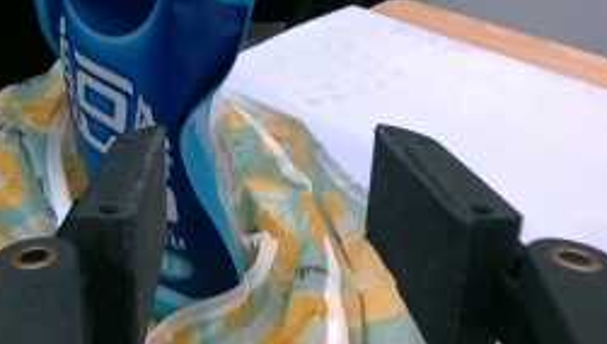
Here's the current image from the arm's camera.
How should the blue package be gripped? Gently by its sides, without squeezing hard.
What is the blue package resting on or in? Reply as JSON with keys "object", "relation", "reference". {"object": "blue package", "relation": "on or in", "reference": "patterned material"}
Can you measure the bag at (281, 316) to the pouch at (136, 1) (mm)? 118 millimeters
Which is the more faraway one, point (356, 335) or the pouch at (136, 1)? point (356, 335)
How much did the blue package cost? Can't tell from the photo.
